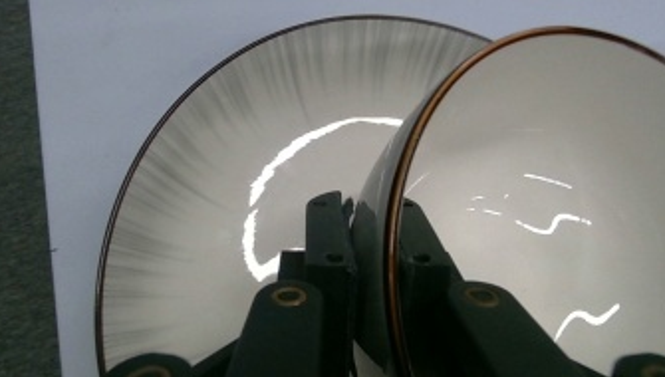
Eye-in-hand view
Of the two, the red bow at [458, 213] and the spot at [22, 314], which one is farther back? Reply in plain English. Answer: No red bow in view, so I can't say.
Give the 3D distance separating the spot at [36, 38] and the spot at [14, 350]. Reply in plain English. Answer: Approximately 67.3 centimetres.
